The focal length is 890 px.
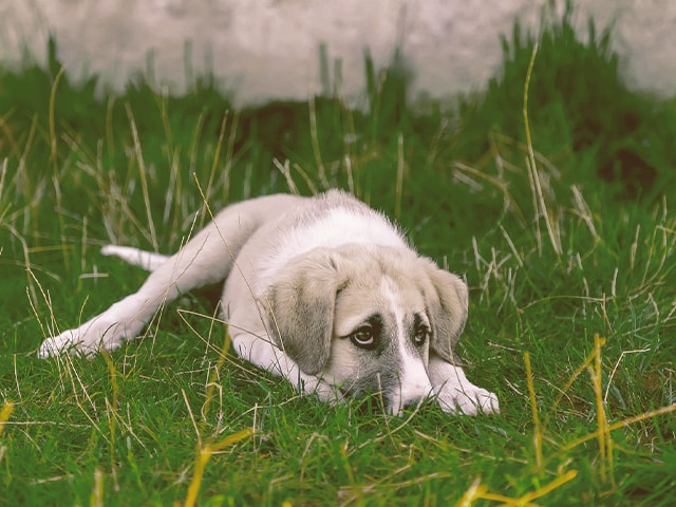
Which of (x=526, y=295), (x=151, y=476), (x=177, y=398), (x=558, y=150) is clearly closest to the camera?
(x=151, y=476)

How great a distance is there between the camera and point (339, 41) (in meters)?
5.93

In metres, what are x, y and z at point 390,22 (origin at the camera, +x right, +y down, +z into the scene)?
(0.35, -1.53, 5.88)

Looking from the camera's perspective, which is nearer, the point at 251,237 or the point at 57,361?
the point at 57,361

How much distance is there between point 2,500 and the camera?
258 cm

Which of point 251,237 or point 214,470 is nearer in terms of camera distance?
point 214,470

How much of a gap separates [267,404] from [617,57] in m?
3.70

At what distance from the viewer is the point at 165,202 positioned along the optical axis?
5.49 metres

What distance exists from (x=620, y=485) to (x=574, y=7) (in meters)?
3.93

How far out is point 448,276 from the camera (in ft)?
12.1

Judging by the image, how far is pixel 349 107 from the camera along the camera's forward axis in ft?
19.4

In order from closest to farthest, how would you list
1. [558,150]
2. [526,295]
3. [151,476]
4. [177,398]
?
[151,476] < [177,398] < [526,295] < [558,150]

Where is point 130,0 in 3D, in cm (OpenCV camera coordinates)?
(-144, -175, 610)

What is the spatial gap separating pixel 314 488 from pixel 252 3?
416 centimetres

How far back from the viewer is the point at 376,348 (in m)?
3.29

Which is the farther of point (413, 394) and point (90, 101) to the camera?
point (90, 101)

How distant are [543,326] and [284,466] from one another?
1.81 meters

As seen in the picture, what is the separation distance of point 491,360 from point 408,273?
1.91 ft

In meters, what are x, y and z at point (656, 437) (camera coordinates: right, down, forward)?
(1.11, 0.64, 3.12)

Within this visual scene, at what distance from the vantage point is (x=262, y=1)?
597 cm

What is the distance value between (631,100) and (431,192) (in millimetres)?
1530

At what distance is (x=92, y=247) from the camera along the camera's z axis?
5206 millimetres

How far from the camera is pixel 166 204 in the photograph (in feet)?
17.7
